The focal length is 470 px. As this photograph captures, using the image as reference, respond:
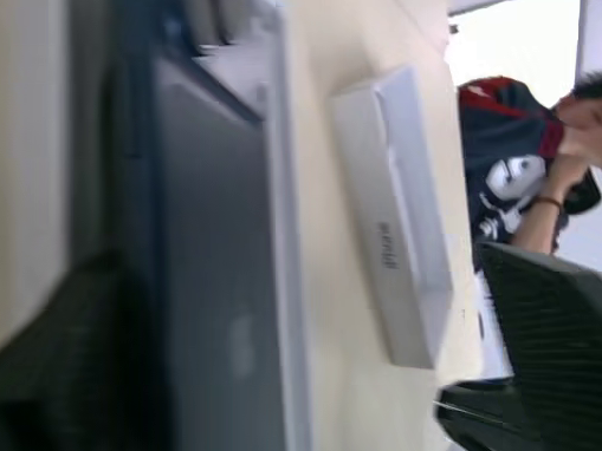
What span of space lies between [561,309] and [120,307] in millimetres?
70

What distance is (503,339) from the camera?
91mm

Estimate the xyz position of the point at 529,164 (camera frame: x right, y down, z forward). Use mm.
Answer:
(533, -143, 1113)

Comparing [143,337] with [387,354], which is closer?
[143,337]

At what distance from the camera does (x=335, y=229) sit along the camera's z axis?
261 mm

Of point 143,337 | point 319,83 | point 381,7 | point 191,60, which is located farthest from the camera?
point 381,7

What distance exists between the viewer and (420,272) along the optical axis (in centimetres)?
38.8

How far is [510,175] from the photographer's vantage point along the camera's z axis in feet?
3.661

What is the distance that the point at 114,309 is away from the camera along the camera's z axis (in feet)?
0.238

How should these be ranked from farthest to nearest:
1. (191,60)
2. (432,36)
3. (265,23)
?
(432,36) → (265,23) → (191,60)

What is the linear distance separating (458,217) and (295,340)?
44.9 centimetres

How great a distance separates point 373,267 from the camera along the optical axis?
0.301m

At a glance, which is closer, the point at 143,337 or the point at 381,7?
the point at 143,337

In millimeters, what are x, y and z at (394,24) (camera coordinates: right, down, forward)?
(80, -173, 400)

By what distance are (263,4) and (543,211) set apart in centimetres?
108.5

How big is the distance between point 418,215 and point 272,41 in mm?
218

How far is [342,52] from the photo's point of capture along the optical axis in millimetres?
294

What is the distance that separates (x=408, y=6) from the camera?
1.467 ft

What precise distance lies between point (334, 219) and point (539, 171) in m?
1.011

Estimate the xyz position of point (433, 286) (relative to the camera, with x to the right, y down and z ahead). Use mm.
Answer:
(108, 50, 389)

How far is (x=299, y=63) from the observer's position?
0.238 m

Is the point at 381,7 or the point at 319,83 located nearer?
the point at 319,83
